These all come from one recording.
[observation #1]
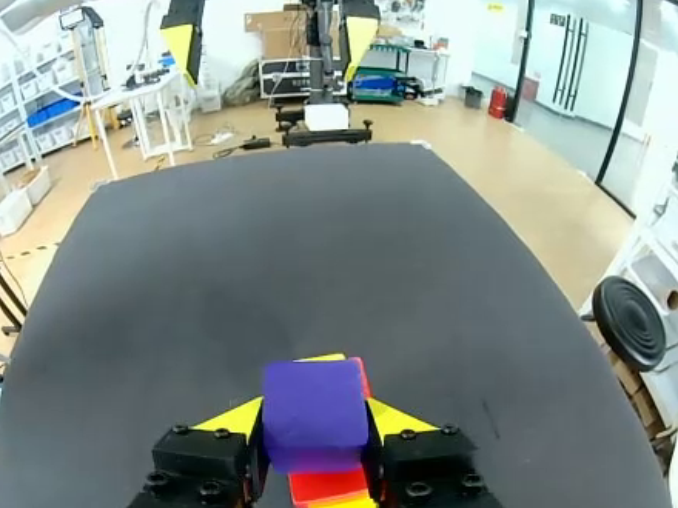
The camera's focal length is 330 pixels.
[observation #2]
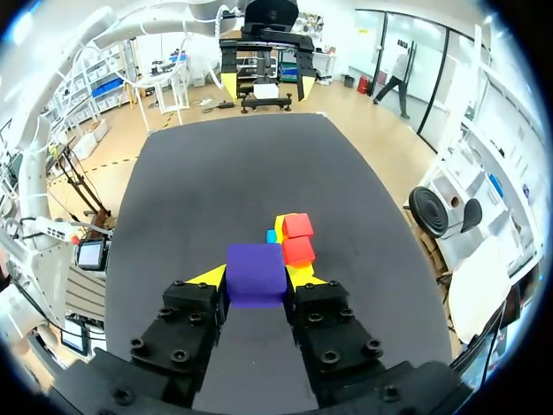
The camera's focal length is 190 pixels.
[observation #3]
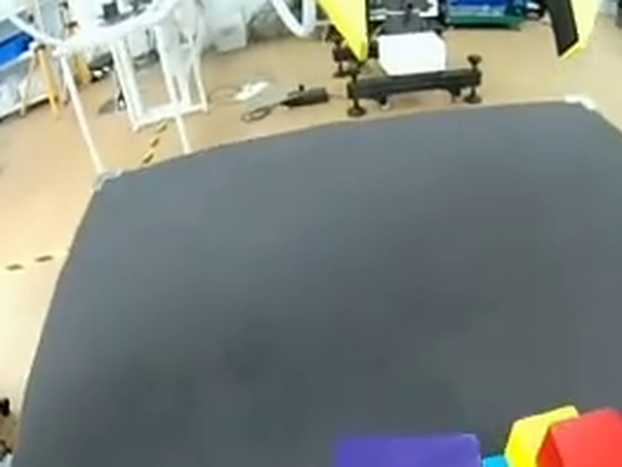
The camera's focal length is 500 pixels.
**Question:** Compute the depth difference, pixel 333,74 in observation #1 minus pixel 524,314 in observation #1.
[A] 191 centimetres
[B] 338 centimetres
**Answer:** [A] 191 centimetres

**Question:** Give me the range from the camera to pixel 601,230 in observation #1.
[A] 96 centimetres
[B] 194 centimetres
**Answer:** [B] 194 centimetres

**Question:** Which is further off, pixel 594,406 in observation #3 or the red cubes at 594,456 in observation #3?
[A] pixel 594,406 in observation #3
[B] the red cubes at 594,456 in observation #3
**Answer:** [A] pixel 594,406 in observation #3

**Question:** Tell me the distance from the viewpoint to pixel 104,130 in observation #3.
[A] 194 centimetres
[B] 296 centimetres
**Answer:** [B] 296 centimetres

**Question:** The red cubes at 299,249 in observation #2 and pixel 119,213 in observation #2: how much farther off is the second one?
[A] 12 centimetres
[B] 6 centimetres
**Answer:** [A] 12 centimetres

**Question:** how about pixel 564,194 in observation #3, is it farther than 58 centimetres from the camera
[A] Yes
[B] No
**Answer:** [B] No

